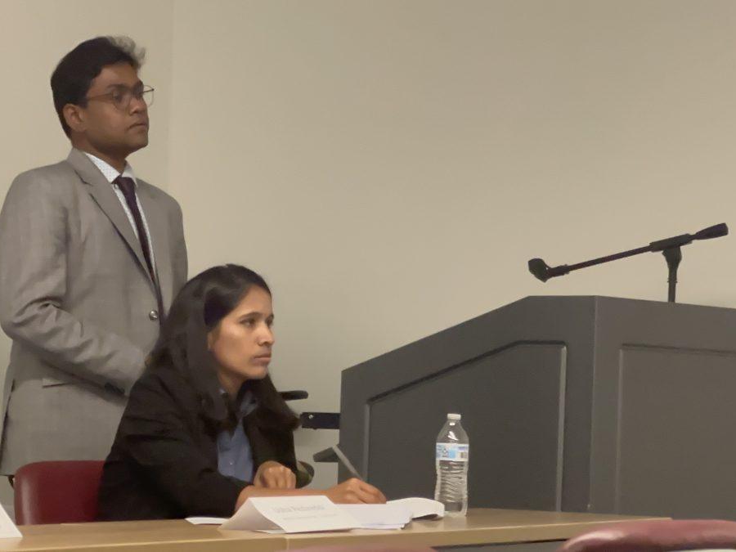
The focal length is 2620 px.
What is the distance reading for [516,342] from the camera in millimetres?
5753

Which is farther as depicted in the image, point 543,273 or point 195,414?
point 543,273

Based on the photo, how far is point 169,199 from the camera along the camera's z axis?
6952 millimetres

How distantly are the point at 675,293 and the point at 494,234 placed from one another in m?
1.06

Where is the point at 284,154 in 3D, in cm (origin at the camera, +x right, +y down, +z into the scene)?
(-32, -46, 999)

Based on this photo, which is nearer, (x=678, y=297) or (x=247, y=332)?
(x=247, y=332)

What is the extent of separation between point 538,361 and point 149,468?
1.07m

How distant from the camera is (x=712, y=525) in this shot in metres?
2.70

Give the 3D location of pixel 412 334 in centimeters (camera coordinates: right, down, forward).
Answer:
(16, 20, 919)

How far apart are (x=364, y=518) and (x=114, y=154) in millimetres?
2723

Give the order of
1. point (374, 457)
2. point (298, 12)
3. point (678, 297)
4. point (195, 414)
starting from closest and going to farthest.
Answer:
point (195, 414)
point (374, 457)
point (678, 297)
point (298, 12)

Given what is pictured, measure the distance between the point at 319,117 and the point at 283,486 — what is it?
194 inches

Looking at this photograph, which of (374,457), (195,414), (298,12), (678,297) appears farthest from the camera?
(298,12)

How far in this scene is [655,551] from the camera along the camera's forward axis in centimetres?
251

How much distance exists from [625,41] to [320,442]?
6.75 ft

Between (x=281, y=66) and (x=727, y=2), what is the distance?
242 centimetres

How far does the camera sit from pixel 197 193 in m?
10.3

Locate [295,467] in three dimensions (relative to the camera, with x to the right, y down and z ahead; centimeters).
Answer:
(-16, 41, 563)

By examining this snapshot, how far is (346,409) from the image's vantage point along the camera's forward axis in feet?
21.2

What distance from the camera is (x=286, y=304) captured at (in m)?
9.88

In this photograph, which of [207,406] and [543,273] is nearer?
[207,406]

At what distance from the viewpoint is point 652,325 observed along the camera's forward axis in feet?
18.7

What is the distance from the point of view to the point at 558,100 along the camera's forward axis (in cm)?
876
